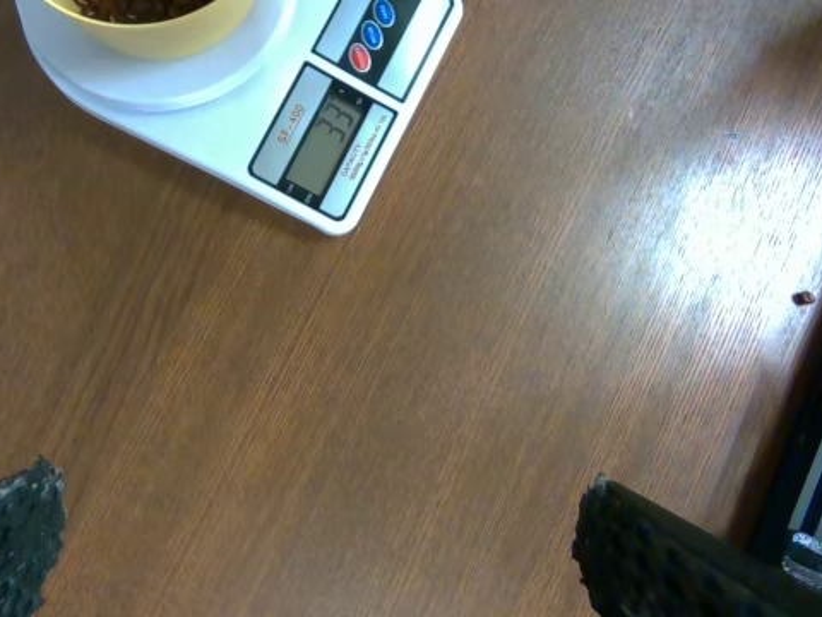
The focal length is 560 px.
The in-plane displacement between the gripper axis and the bowl at x=175, y=40 amounts to 67 mm to the left and 71 mm up.
